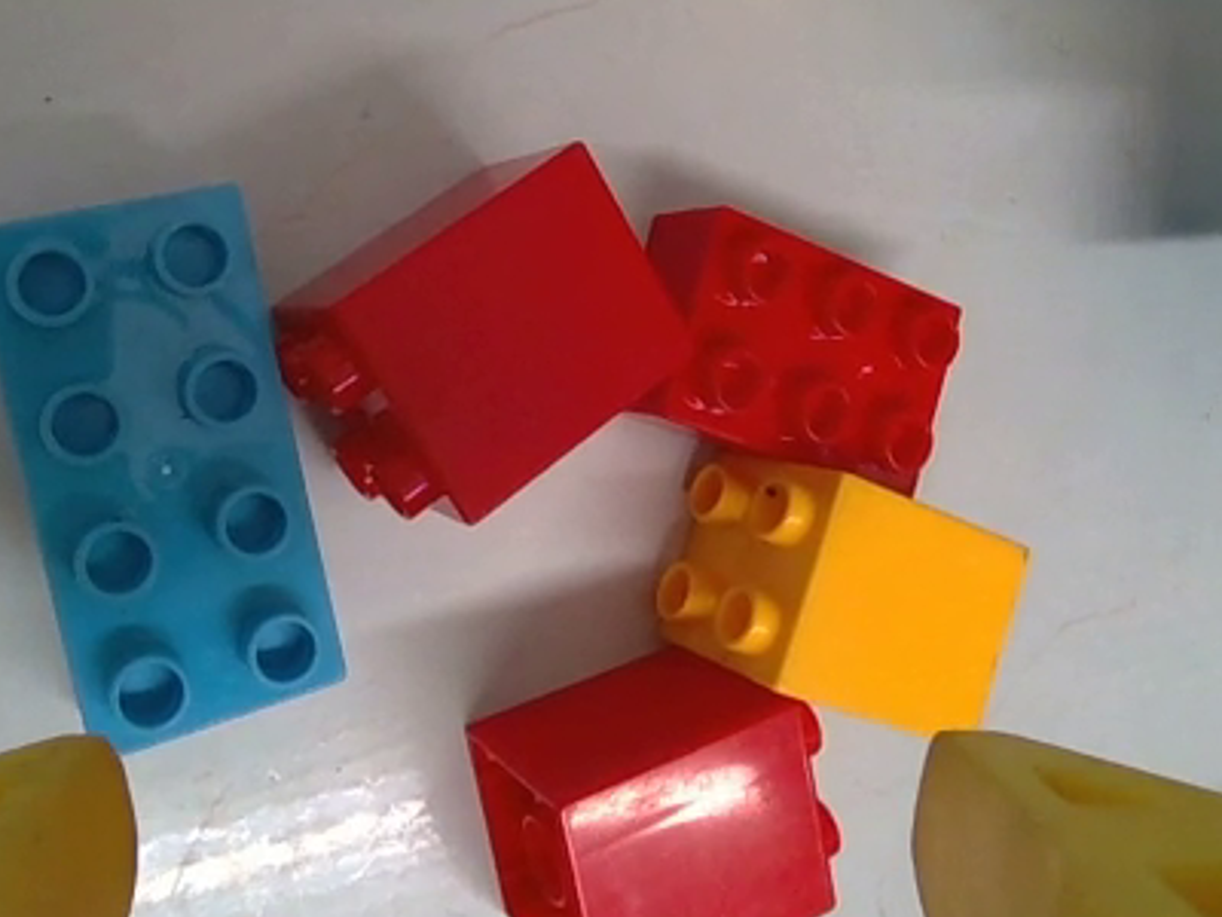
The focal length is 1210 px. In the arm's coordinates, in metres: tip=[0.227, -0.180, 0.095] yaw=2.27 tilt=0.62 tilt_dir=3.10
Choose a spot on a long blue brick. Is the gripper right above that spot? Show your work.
Long blue brick: pixel (151, 460)
Going straight down, the gripper lands at: (317, 638)
Error right in the image ≈ -0.019 m
Error up in the image ≈ 0.022 m
Image right, in the arm's axes = (cos(yaw), sin(yaw)) = (cos(2.27), sin(2.27)) = (-0.644, 0.765)
Image up, in the arm's axes = (-sin(yaw), cos(yaw)) = (-0.765, -0.644)
Move = error right × image right + error up × image up = -0.019 × (-0.644, 0.765) + 0.022 × (-0.765, -0.644) = (-0.005, -0.029) m
Goal = tip + move = (0.227, -0.180) + (-0.005, -0.029) = (0.222, -0.209) m
Distance to move = √((-0.005)² + (-0.029)²) = 0.029 m
Lined up (within 0.02 m)? 0.029 ≥ 0.02, so no
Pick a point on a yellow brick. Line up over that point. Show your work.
Yellow brick: pixel (844, 597)
Going straight down, the gripper lands at: (317, 638)
Error right in the image ≈ 0.072 m
Error up in the image ≈ -0.002 m
Image right, in the arm's axes = (cos(yaw), sin(yaw)) = (cos(2.27), sin(2.27)) = (-0.644, 0.765)
Image up, in the arm's axes = (-sin(yaw), cos(yaw)) = (-0.765, -0.644)
Move = error right × image right + error up × image up = 0.072 × (-0.644, 0.765) + (-0.002) × (-0.765, -0.644) = (-0.045, 0.056) m
Goal = tip + move = (0.227, -0.180) + (-0.045, 0.056) = (0.182, -0.124) m
Distance to move = √((-0.045)² + 0.056²) = 0.072 m
Lined up already (within 0.02 m)? 0.072 ≥ 0.02, so no
